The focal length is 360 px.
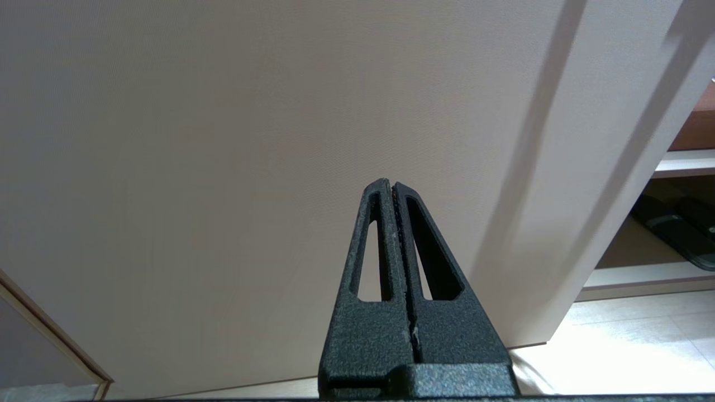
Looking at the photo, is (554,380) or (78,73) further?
(554,380)

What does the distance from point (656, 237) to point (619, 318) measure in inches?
11.16

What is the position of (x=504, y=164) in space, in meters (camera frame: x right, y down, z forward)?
(0.204, -0.055, 0.483)

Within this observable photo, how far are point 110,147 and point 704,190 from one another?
1482mm

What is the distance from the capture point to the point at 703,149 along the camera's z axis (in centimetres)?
68.8

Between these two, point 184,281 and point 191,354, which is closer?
point 184,281

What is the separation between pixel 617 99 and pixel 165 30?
51.4 centimetres

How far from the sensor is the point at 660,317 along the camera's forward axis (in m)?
0.886

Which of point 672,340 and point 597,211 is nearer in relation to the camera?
point 597,211

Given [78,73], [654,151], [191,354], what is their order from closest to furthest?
1. [78,73]
2. [654,151]
3. [191,354]

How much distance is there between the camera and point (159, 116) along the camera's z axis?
38.4 centimetres

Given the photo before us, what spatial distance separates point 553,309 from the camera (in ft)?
2.430

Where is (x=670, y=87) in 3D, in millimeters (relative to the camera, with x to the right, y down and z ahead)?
(397, -148, 443)

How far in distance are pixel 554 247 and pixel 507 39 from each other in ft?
1.247

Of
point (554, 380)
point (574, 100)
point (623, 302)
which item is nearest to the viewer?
point (574, 100)

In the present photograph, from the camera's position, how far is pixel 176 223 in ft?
1.559

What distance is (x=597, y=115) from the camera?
17.85 inches

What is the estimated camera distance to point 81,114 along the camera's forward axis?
1.221ft

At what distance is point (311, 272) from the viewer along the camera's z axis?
56.6cm

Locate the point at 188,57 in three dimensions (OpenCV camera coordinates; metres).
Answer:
(-0.157, -0.144, 0.351)

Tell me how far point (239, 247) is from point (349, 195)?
0.175 meters

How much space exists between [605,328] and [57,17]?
3.709 ft

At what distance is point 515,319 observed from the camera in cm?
74.5
